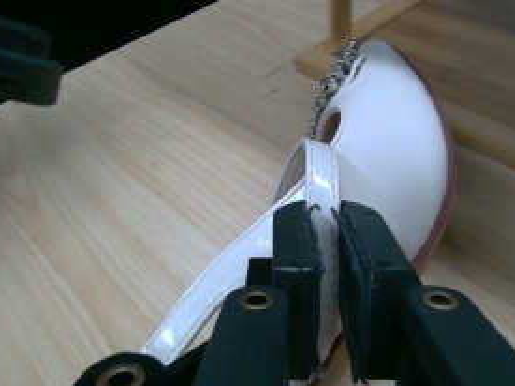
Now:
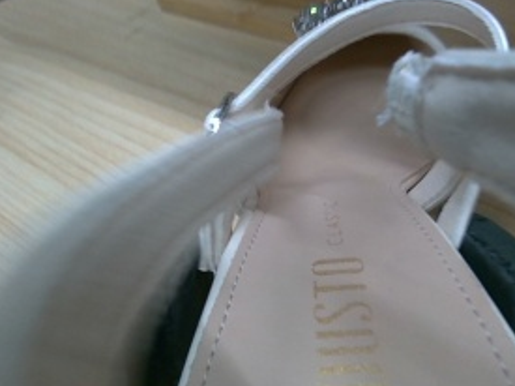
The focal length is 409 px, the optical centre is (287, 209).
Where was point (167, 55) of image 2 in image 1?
[306, 123]
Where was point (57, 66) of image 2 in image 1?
[203, 119]
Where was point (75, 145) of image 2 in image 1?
[229, 209]
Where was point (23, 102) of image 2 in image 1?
[176, 153]
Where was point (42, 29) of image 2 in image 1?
[184, 74]
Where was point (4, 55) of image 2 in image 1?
[153, 98]
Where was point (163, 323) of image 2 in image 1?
moved
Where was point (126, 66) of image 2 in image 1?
[268, 129]
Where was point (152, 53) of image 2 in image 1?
[292, 118]
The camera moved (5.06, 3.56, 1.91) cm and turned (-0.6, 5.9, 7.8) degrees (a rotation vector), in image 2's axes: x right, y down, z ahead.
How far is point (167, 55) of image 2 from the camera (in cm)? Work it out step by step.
Match in image 1: (306, 123)
Lens distortion: small
With the camera's turn undone = (306, 123) rotated by (0.6, -5.9, -7.8) degrees = (252, 119)
Shift in x = 252 - 167 = 85 px
Pixels from centre = 252 - 287 = -35 px
Depth = (focal length * move right - pixels from centre * move ahead) / shift = (409 * 5.06 - (-35) * 1.91) / 85 = (2069.54 - (-66.85)) / 85 = 2136.39 / 85 = 25.1 cm
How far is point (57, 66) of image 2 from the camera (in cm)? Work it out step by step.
Match in image 1: (203, 119)
Lens distortion: small
With the camera's turn undone = (203, 119) rotated by (0.6, -5.9, -7.8) degrees = (146, 127)
Shift in x = 146 - 57 = 89 px
Pixels from centre = 146 - 287 = -141 px
Depth = (focal length * move right - pixels from centre * move ahead) / shift = (409 * 5.06 - (-141) * 1.91) / 89 = (2069.54 - (-269.31)) / 89 = 2338.85 / 89 = 26.3 cm
